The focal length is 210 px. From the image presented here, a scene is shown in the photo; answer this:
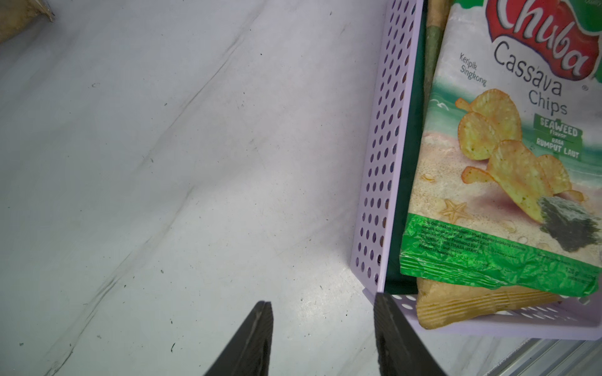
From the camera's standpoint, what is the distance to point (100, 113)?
0.19 meters

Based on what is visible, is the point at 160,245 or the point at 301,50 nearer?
the point at 160,245

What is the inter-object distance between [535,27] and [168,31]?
0.33 meters

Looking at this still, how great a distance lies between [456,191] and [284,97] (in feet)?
0.58

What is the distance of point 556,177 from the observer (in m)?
0.18

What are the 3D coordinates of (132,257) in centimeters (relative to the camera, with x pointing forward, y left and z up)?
(19.5, 16.3, -6.0)

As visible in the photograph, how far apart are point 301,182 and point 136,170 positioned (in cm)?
15.7

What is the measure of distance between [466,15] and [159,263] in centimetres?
33.2

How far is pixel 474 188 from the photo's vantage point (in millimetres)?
168

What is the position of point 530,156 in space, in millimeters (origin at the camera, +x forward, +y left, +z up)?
(180, -190, 25)

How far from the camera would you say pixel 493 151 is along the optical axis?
171mm

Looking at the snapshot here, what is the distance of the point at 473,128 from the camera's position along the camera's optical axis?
0.17 m

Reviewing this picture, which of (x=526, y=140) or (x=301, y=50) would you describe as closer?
(x=526, y=140)

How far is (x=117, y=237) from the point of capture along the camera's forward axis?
192 mm

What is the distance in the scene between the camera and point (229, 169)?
21.3 cm

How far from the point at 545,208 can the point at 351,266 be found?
0.581ft

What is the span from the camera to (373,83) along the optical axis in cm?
24.2

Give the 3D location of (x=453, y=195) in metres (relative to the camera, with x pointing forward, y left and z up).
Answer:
(0.164, -0.113, -0.006)

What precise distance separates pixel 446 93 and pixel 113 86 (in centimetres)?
28.6

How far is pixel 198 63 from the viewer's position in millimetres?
206
